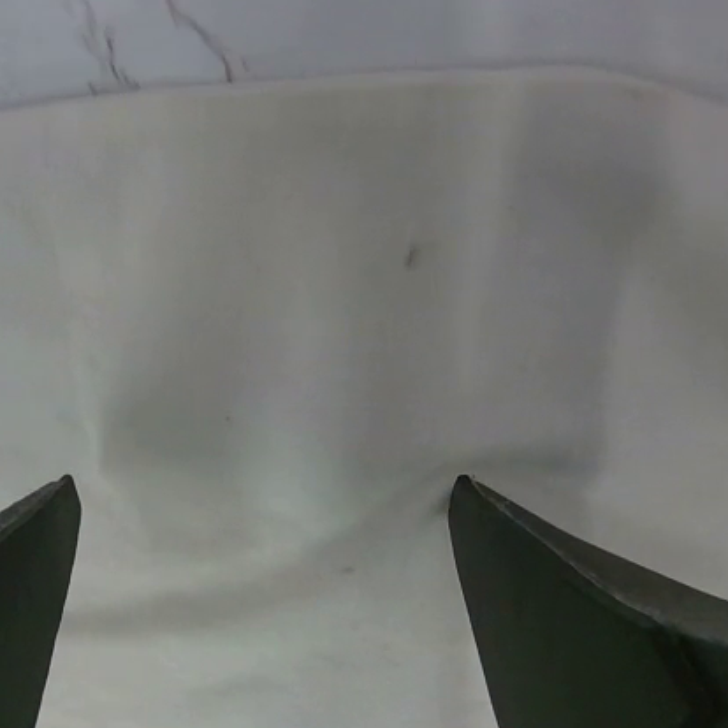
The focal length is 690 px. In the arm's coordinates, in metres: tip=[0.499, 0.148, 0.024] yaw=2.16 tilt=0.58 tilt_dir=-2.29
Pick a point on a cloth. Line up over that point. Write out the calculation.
Cloth: at (264, 310)
Going straight down, the gripper lands at: (268, 486)
Offset right in the picture ≈ 0.000 m
Offset up in the picture ≈ 0.041 m
Picture right, in the arm's axes = (cos(yaw), sin(yaw)) = (cos(2.16), sin(2.16)) = (-0.556, 0.831)
Picture up, in the arm's axes = (-sin(yaw), cos(yaw)) = (-0.831, -0.556)
Move = offset right × picture right + offset up × picture up = 0.000 × (-0.556, 0.831) + 0.041 × (-0.831, -0.556) = (-0.034, -0.023) m
Goal = tip + move = (0.499, 0.148) + (-0.034, -0.023) = (0.465, 0.125) m
Distance to move = √((-0.034)² + (-0.023)²) = 0.041 m
Lined up to begin with (within 0.02 m)? 0.041 ≥ 0.02, so no
